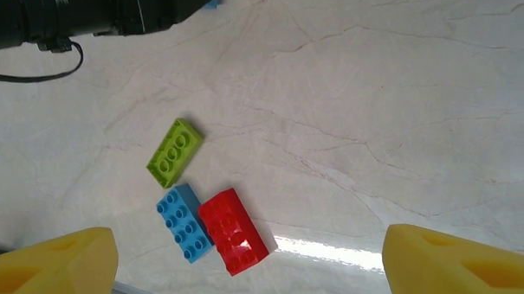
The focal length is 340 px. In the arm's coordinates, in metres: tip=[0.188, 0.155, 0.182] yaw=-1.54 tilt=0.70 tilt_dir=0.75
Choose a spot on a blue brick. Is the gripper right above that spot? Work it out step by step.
Blue brick: pixel (178, 207)
Going straight down, the gripper lands at: (364, 172)
Error right in the image ≈ -0.159 m
Error up in the image ≈ -0.038 m
Image right, in the arm's axes = (cos(yaw), sin(yaw)) = (cos(-1.54), sin(-1.54)) = (0.031, -1.000)
Image up, in the arm's axes = (-sin(yaw), cos(yaw)) = (1.000, 0.031)
Move = error right * image right + error up * image up = -0.159 * (0.031, -1.000) + (-0.038) * (1.000, 0.031) = (-0.043, 0.158) m
Goal = tip + move = (0.188, 0.155) + (-0.043, 0.158) = (0.145, 0.313) m
Length of the move = sqrt((-0.043)^2 + 0.158^2) = 0.164 m
Lined up (within 0.02 m)? 0.164 >= 0.02, so no
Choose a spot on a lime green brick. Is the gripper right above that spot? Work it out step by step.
Lime green brick: pixel (182, 142)
Going straight down, the gripper lands at: (364, 172)
Error right in the image ≈ -0.163 m
Error up in the image ≈ 0.020 m
Image right, in the arm's axes = (cos(yaw), sin(yaw)) = (cos(-1.54), sin(-1.54)) = (0.031, -1.000)
Image up, in the arm's axes = (-sin(yaw), cos(yaw)) = (1.000, 0.031)
Move = error right * image right + error up * image up = -0.163 * (0.031, -1.000) + 0.020 * (1.000, 0.031) = (0.015, 0.164) m
Goal = tip + move = (0.188, 0.155) + (0.015, 0.164) = (0.203, 0.319) m
Length of the move = sqrt(0.015^2 + 0.164^2) = 0.165 m
Lined up (within 0.02 m)? 0.165 >= 0.02, so no
